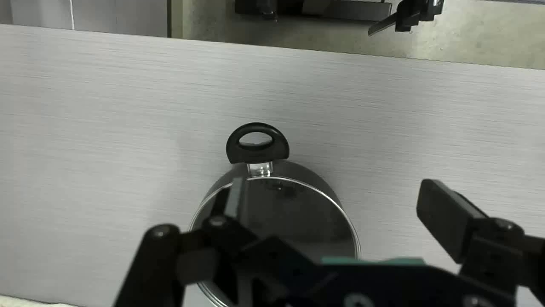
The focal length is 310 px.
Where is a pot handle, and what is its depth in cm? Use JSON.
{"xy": [273, 150], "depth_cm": 40.3}
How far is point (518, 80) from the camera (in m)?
0.461
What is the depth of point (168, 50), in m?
0.483
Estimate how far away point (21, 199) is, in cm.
58.1
